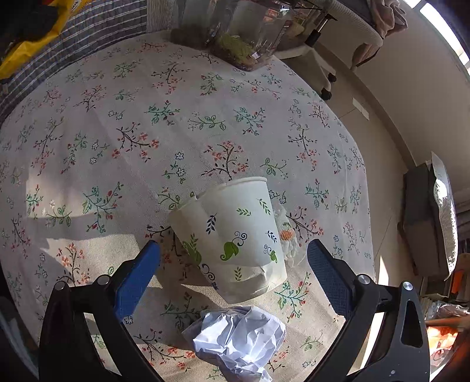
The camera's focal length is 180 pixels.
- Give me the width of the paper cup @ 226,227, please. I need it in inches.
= 2.5
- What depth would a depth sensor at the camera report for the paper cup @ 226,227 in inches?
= 4.5
